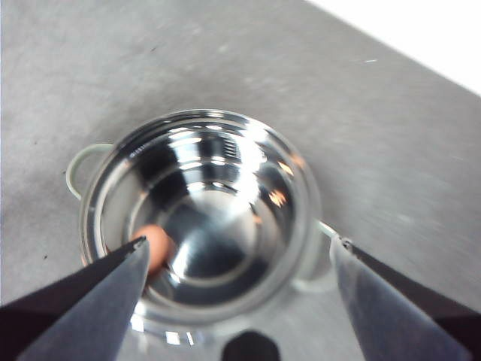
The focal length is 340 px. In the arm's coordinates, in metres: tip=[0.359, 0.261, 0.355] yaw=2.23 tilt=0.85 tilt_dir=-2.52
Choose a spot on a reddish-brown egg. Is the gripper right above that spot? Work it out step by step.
Reddish-brown egg: pixel (156, 249)
Spot straight below the gripper: (235, 316)
Error right in the picture ≈ -0.088 m
Error up in the picture ≈ 0.074 m
Picture right, in the arm's axes = (cos(yaw), sin(yaw)) = (cos(2.23), sin(2.23)) = (-0.612, 0.790)
Picture up, in the arm's axes = (-sin(yaw), cos(yaw)) = (-0.790, -0.612)
Move = error right × picture right + error up × picture up = -0.088 × (-0.612, 0.790) + 0.074 × (-0.790, -0.612) = (-0.005, -0.115) m
Target = tip + move = (0.359, 0.261) + (-0.005, -0.115) = (0.354, 0.146) m
Length of the move = √((-0.005)² + (-0.115)²) = 0.115 m
Lined up (within 0.02 m)? 0.115 ≥ 0.02, so no
